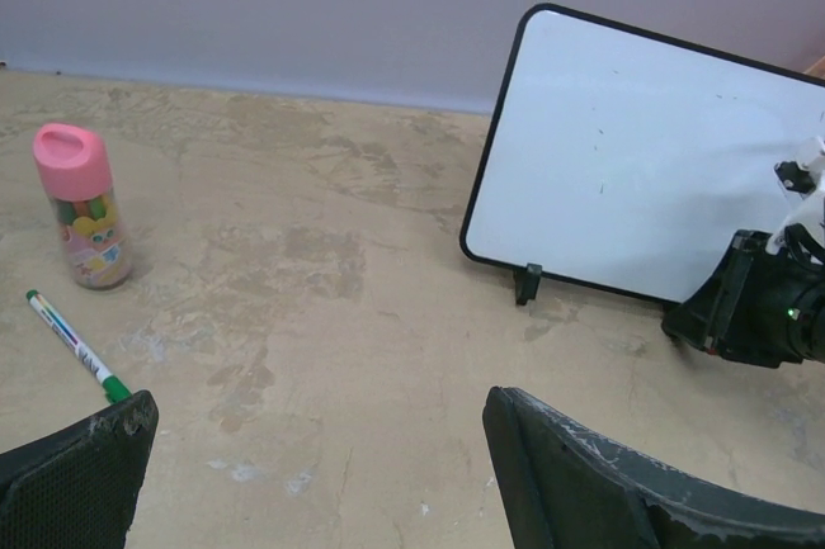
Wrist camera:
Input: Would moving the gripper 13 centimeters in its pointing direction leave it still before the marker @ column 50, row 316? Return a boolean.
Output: True
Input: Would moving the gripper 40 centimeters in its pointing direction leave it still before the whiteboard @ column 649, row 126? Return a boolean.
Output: False
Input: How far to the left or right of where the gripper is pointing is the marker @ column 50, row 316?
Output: 21.8 centimeters to the left
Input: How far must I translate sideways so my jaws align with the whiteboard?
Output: 24.3 centimeters to the right
